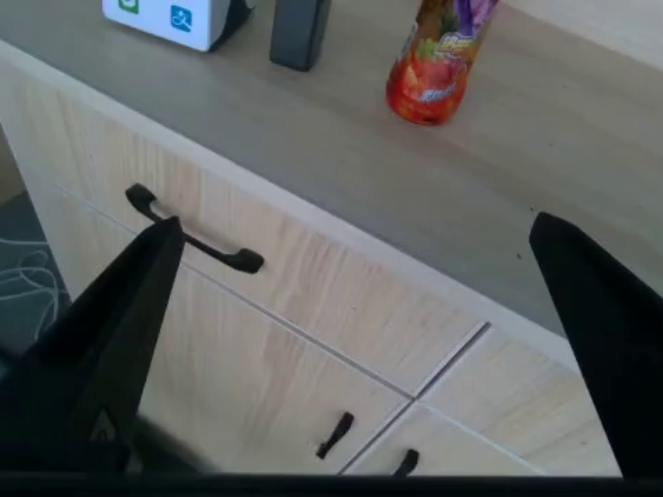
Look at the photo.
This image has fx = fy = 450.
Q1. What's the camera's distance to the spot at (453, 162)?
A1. 37.3 cm.

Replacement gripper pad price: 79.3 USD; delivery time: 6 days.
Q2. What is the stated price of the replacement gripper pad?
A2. The stated price of the replacement gripper pad is 79.3 USD.

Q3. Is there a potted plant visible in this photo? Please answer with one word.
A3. No

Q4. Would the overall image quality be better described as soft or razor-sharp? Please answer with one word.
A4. Soft

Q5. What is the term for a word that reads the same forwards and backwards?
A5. A word that reads the same forwards and backwards is called a palindrome.

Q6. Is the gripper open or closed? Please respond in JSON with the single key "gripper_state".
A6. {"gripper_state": "open"}

